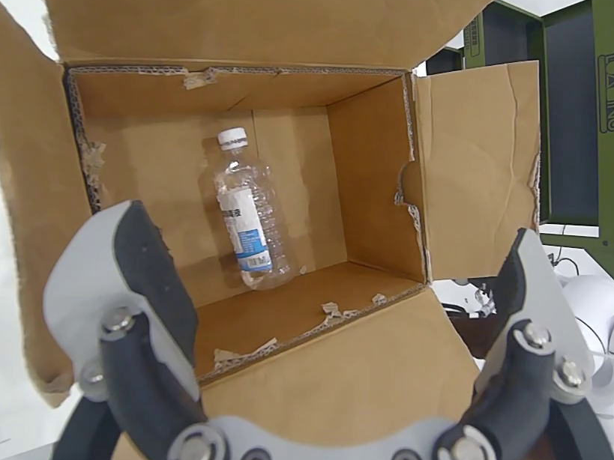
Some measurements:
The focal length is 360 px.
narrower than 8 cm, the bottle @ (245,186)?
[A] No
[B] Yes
B

